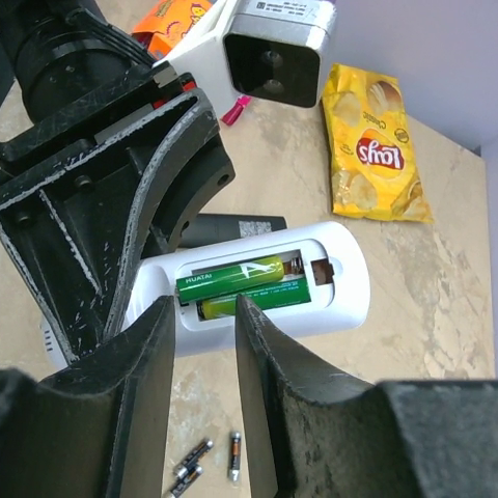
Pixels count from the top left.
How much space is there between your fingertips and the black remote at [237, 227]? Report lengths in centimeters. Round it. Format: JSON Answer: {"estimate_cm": 31}
